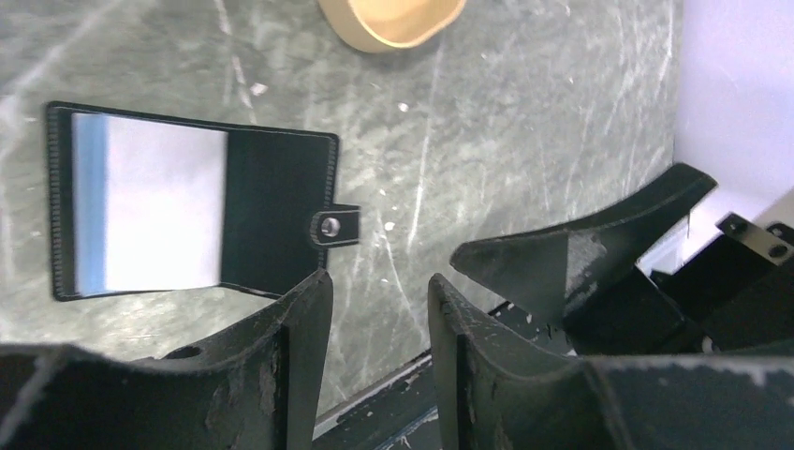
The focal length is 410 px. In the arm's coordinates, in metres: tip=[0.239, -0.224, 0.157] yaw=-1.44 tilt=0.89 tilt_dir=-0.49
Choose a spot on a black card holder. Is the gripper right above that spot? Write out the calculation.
Black card holder: pixel (285, 220)
Where the gripper would land: (268, 222)
Error right in the image ≈ 0.009 m
Error up in the image ≈ 0.001 m
Image right, in the arm's axes = (cos(yaw), sin(yaw)) = (cos(-1.44), sin(-1.44)) = (0.130, -0.991)
Image up, in the arm's axes = (-sin(yaw), cos(yaw)) = (0.991, 0.130)
Move = error right · image right + error up · image up = 0.009 · (0.130, -0.991) + 0.001 · (0.991, 0.130) = (0.002, -0.009) m
Target = tip + move = (0.239, -0.224) + (0.002, -0.009) = (0.241, -0.233) m
Length of the move = √(0.002² + (-0.009)²) = 0.009 m
Lined up (within 0.02 m)? 0.009 < 0.02, so yes
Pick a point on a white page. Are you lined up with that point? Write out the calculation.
White page: pixel (167, 158)
Where the gripper would land: (268, 222)
Error right in the image ≈ -0.048 m
Error up in the image ≈ 0.039 m
Image right, in the arm's axes = (cos(yaw), sin(yaw)) = (cos(-1.44), sin(-1.44)) = (0.130, -0.991)
Image up, in the arm's axes = (-sin(yaw), cos(yaw)) = (0.991, 0.130)
Move = error right · image right + error up · image up = -0.048 · (0.130, -0.991) + 0.039 · (0.991, 0.130) = (0.032, 0.053) m
Target = tip + move = (0.239, -0.224) + (0.032, 0.053) = (0.271, -0.171) m
Length of the move = √(0.032² + 0.053²) = 0.062 m
Lined up (within 0.02 m)? 0.062 ≥ 0.02, so no
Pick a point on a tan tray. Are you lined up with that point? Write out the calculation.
Tan tray: pixel (406, 28)
Where the gripper would land: (268, 222)
Error right in the image ≈ 0.106 m
Error up in the image ≈ 0.127 m
Image right, in the arm's axes = (cos(yaw), sin(yaw)) = (cos(-1.44), sin(-1.44)) = (0.130, -0.991)
Image up, in the arm's axes = (-sin(yaw), cos(yaw)) = (0.991, 0.130)
Move = error right · image right + error up · image up = 0.106 · (0.130, -0.991) + 0.127 · (0.991, 0.130) = (0.140, -0.089) m
Target = tip + move = (0.239, -0.224) + (0.140, -0.089) = (0.379, -0.313) m
Length of the move = √(0.140² + (-0.089)²) = 0.166 m
Lined up (within 0.02 m)? 0.166 ≥ 0.02, so no
